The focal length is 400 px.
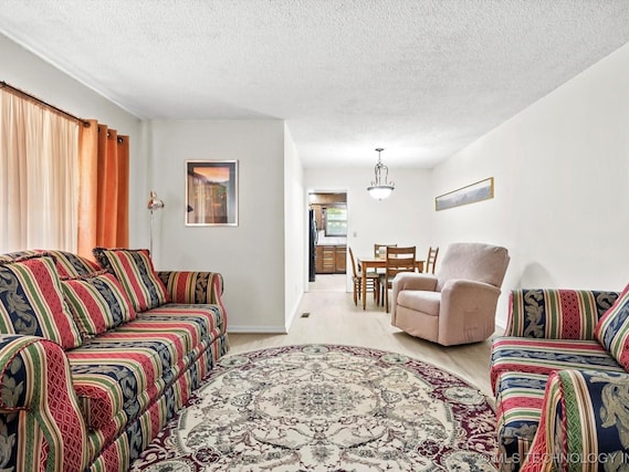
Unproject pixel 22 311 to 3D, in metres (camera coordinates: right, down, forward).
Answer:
(-1.29, 0.33, 1.79)

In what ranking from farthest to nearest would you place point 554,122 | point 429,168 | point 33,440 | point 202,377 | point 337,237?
point 337,237 → point 429,168 → point 554,122 → point 202,377 → point 33,440

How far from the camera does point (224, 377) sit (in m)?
2.89

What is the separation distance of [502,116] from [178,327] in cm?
371

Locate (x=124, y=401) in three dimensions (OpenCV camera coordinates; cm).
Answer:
(-82, 72, 174)

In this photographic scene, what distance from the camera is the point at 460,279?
3.94 metres

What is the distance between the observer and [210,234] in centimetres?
430

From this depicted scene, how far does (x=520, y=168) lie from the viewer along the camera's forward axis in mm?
3947

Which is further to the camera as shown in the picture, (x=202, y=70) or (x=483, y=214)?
(x=483, y=214)

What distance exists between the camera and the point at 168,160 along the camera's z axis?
432 cm

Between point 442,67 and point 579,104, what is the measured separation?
1128 millimetres

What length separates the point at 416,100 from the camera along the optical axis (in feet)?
11.8

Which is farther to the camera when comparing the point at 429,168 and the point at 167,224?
the point at 429,168

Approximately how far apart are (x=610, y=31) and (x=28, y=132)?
3.73m

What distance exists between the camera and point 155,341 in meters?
2.25

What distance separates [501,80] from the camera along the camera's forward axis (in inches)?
123

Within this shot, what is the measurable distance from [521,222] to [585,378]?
3462mm

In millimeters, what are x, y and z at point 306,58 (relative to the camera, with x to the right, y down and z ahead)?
(-52, -1245, 2770)

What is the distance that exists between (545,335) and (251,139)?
10.8 ft

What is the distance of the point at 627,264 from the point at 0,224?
13.0 feet

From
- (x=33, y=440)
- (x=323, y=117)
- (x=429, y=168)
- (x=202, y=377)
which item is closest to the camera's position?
(x=33, y=440)

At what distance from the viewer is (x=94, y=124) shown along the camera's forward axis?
326 cm

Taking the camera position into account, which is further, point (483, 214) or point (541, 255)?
point (483, 214)
